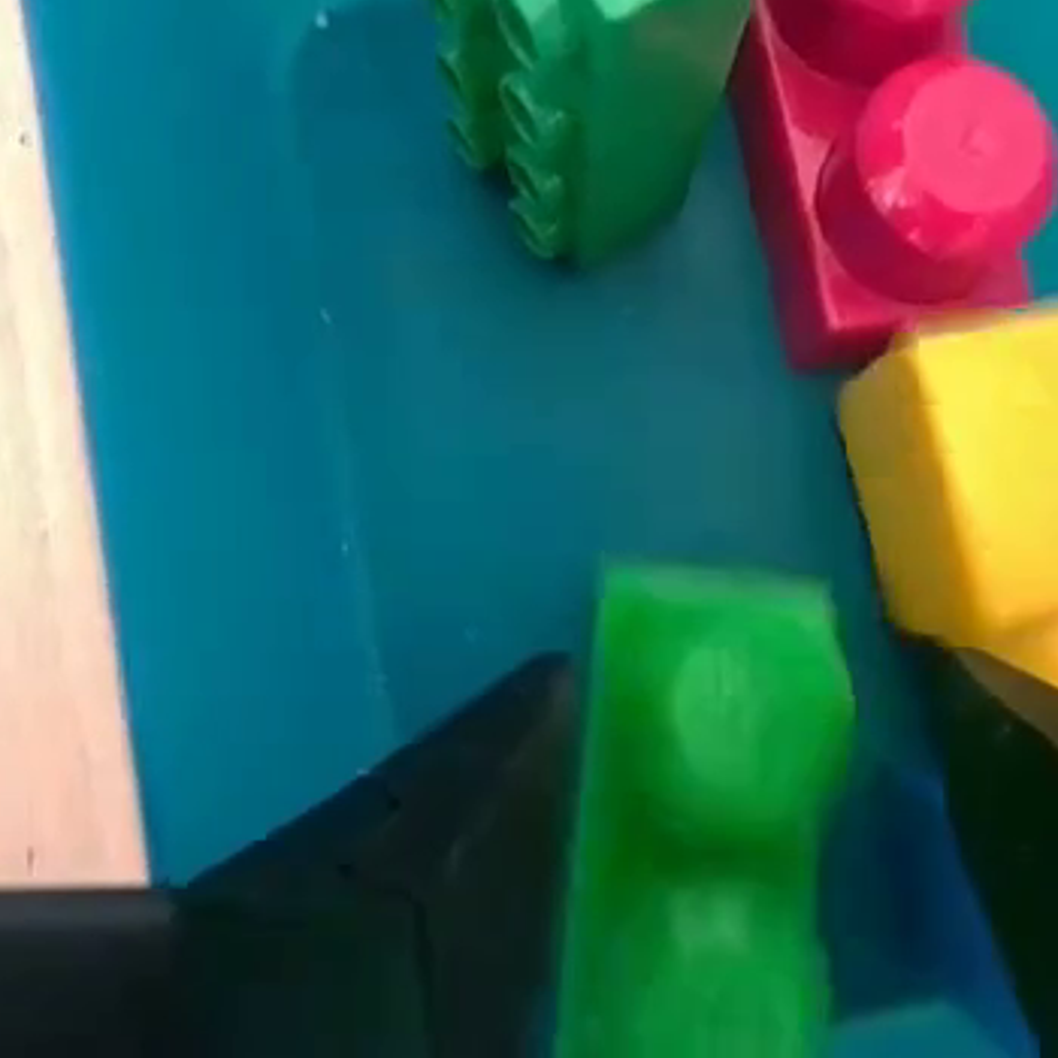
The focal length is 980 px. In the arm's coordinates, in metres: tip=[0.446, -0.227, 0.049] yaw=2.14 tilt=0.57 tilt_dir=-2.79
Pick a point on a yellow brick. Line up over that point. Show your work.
Yellow brick: at (1023, 485)
Where the gripper would land: (751, 684)
Error right in the image ~ 0.035 m
Error up in the image ~ 0.025 m
Image right, in the arm's axes = (cos(yaw), sin(yaw)) = (cos(2.14), sin(2.14)) = (-0.539, 0.842)
Image up, in the arm's axes = (-sin(yaw), cos(yaw)) = (-0.842, -0.539)
Move = error right * image right + error up * image up = 0.035 * (-0.539, 0.842) + 0.025 * (-0.842, -0.539) = (-0.040, 0.016) m
Target = tip + move = (0.446, -0.227) + (-0.040, 0.016) = (0.406, -0.211) m
Length of the move = sqrt((-0.040)**2 + 0.016**2) = 0.043 m
Lined up to begin with (within 0.02 m)? 0.043 >= 0.02, so no
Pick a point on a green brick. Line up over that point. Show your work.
Green brick: at (711, 769)
Where the gripper would land: (751, 684)
Error right in the image ~ -0.005 m
Error up in the image ~ -0.008 m
Image right, in the arm's axes = (cos(yaw), sin(yaw)) = (cos(2.14), sin(2.14)) = (-0.539, 0.842)
Image up, in the arm's axes = (-sin(yaw), cos(yaw)) = (-0.842, -0.539)
Move = error right * image right + error up * image up = -0.005 * (-0.539, 0.842) + (-0.008) * (-0.842, -0.539) = (0.009, 0.000) m
Target = tip + move = (0.446, -0.227) + (0.009, 0.000) = (0.455, -0.227) m
Length of the move = sqrt(0.009**2 + 0.000**2) = 0.009 m
Lined up to begin with (within 0.02 m)? 0.009 < 0.02, so yes
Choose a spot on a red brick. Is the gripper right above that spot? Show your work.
Red brick: at (896, 182)
Where the gripper would land: (751, 684)
Error right in the image ~ 0.019 m
Error up in the image ~ 0.061 m
Image right, in the arm's axes = (cos(yaw), sin(yaw)) = (cos(2.14), sin(2.14)) = (-0.539, 0.842)
Image up, in the arm's axes = (-sin(yaw), cos(yaw)) = (-0.842, -0.539)
Move = error right * image right + error up * image up = 0.019 * (-0.539, 0.842) + 0.061 * (-0.842, -0.539) = (-0.062, -0.017) m
Target = tip + move = (0.446, -0.227) + (-0.062, -0.017) = (0.384, -0.244) m
Length of the move = sqrt((-0.062)**2 + (-0.017)**2) = 0.064 m
Lined up (within 0.02 m)? 0.064 >= 0.02, so no
